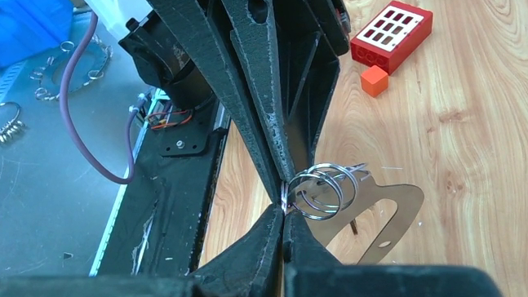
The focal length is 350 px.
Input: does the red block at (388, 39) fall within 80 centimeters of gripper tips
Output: Yes.
